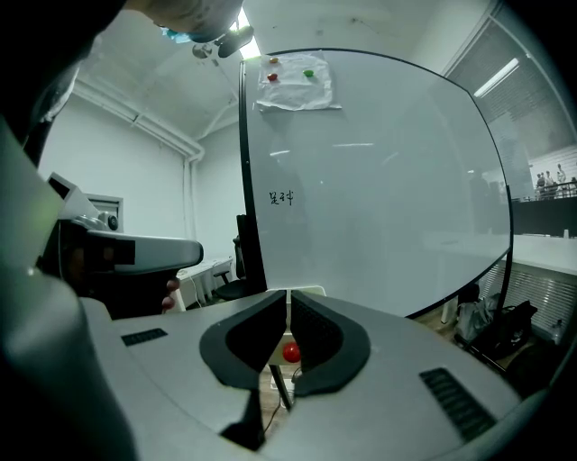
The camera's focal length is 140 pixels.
Query: Give me the depth of the surface at (360, 257).
Result: Around 10.2 inches.
Query: Tell me how far into the scene the surface at (288, 271) sits, measured from the camera.
Result: 10.7 inches.
Query: Please report the distance between the lens and the surface at (174, 138).
Result: About 64.1 inches from the camera.
Query: Of the surface at (222, 171) and the surface at (289, 221), which sits deeper in the scene?
Result: The farther one is the surface at (222, 171).
Query: How far from the surface at (360, 257) is the surface at (222, 171)?
Result: Straight line: 107.1 inches.
Query: Where along the depth axis is the surface at (380, 285), counting from the camera?
Result: Its depth is about 10.1 inches.
Query: Range to the surface at (324, 291)?
Result: 10.1 inches or so.
Query: Give the 3D distance separating the surface at (324, 291) and the surface at (289, 221).
Result: ~6.2 inches
